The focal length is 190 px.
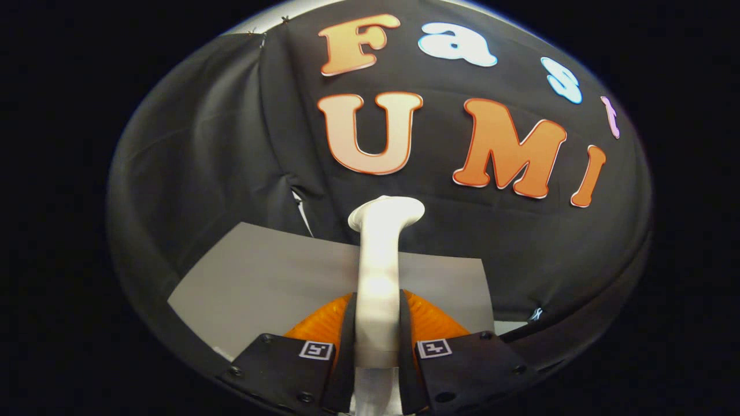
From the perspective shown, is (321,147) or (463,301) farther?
(321,147)

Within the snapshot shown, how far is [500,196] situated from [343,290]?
571 mm

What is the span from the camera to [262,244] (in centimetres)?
32.6

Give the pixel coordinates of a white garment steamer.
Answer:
(379, 260)

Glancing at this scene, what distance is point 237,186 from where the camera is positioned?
56.8cm

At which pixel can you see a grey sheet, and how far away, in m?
[266,282], 0.246 m

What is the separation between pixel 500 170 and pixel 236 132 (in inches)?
35.72

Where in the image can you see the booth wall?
(219,144)

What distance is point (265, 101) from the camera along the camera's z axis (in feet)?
1.631

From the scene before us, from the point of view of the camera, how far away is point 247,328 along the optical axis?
0.166 meters

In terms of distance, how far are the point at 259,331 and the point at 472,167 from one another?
0.662m

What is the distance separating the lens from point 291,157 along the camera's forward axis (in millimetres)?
685

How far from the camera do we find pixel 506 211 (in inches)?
21.36

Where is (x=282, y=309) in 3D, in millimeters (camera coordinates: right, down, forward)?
(-126, 148, 208)

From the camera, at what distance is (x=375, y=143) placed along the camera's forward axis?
22.42 inches

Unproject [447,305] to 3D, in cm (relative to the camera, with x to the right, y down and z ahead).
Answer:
(9.9, 14.1, 21.8)

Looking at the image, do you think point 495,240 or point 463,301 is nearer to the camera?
point 463,301

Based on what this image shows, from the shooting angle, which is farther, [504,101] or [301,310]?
[504,101]

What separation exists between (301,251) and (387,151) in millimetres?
438

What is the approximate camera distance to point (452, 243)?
69.7cm
